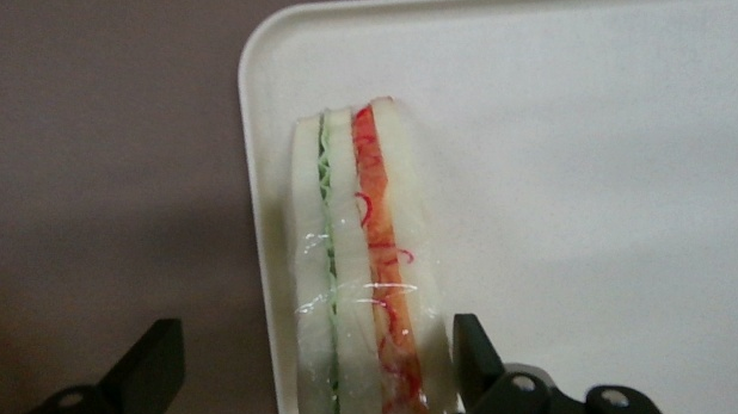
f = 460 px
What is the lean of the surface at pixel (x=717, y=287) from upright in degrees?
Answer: 90°
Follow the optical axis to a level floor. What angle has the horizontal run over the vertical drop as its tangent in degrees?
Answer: 8°
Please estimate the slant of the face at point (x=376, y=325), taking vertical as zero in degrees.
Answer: 69°
